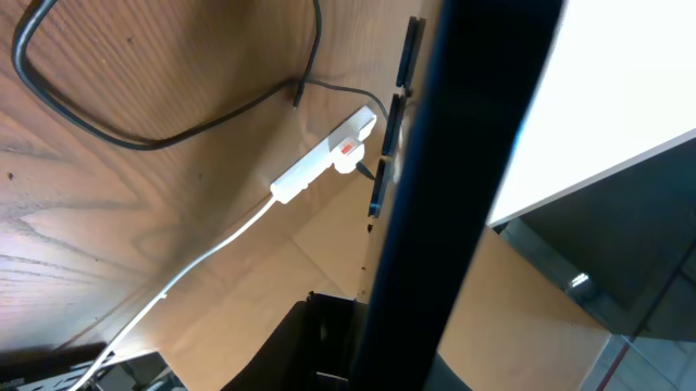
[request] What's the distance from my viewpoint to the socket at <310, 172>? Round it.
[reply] 22 inches
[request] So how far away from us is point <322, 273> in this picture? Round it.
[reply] 37 inches
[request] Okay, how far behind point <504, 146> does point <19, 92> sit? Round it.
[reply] 5 inches
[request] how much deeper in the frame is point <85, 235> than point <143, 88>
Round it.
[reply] 3 inches
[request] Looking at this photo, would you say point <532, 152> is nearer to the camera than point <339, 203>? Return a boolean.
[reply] true
